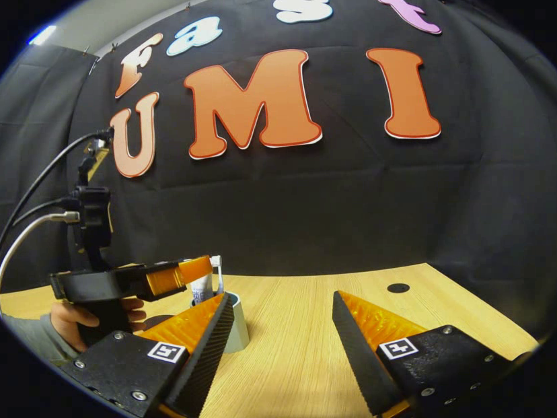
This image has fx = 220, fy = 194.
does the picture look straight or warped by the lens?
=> it's warped by a wide fisheye lens, with dark rounded corners.
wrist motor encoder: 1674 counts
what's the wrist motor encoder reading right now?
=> 1674 counts
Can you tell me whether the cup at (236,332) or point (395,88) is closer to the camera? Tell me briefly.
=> the cup at (236,332)
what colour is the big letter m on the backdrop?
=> the big m is orange.
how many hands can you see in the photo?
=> just one
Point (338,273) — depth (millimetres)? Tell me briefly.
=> The depth is 576 mm.
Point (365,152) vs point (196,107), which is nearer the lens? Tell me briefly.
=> Point (365,152) is in front.
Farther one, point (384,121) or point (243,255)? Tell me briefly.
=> I think point (243,255).
